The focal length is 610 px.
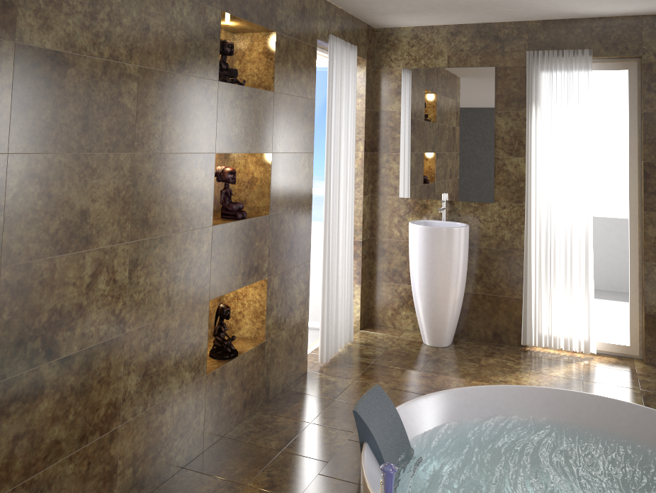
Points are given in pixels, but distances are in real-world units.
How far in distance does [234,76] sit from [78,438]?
1768 millimetres

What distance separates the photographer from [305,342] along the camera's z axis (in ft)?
13.9

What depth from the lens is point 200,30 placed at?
2.77 meters

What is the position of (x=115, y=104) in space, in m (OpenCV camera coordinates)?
(-0.83, -0.54, 2.34)

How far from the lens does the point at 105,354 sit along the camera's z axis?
98.7 inches

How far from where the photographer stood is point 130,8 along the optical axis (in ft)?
7.64

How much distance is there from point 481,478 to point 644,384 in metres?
1.93

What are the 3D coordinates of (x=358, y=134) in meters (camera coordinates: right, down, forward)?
(0.25, -0.91, 4.99)

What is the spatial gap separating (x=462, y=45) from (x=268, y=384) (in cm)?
292

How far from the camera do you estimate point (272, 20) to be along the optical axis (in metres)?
3.37

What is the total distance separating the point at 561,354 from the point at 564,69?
211 centimetres

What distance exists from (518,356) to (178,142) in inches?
122

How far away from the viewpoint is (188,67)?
107 inches

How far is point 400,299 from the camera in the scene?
5.26m

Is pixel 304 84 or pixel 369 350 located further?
pixel 369 350

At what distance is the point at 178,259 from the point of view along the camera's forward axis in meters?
2.85

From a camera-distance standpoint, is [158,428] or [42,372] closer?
[42,372]

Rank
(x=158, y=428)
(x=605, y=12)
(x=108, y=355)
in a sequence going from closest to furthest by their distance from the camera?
1. (x=108, y=355)
2. (x=158, y=428)
3. (x=605, y=12)

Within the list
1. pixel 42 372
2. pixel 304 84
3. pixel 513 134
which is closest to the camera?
pixel 42 372

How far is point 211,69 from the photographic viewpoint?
289 cm

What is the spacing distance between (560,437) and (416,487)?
2.97 feet

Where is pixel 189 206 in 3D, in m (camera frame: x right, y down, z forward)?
(-0.64, -0.19, 2.87)

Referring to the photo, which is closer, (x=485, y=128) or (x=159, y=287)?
(x=159, y=287)
